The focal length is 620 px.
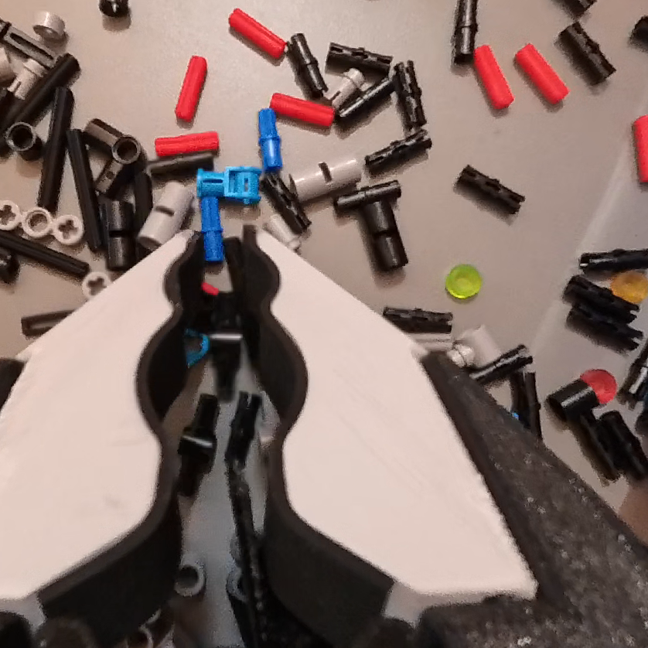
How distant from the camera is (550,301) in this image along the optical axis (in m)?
0.161

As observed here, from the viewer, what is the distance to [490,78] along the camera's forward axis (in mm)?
159

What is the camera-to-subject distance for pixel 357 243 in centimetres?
15.7

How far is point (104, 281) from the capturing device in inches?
5.71

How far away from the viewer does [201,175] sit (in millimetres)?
146

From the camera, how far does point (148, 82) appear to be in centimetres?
15.2
